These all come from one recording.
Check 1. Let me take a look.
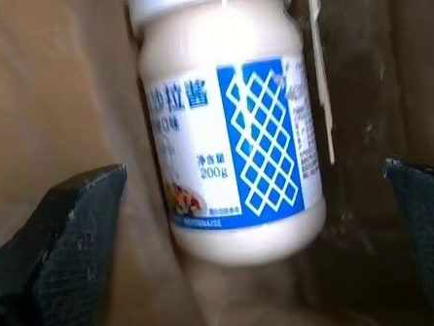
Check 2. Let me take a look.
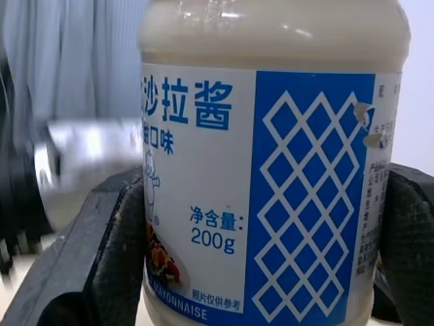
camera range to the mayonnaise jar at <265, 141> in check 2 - 6.3 centimeters
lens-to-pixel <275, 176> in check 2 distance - 6.4 centimeters
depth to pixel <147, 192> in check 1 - 12.0 centimeters
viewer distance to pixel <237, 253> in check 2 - 7.0 centimeters
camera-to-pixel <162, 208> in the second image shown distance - 7.5 centimeters
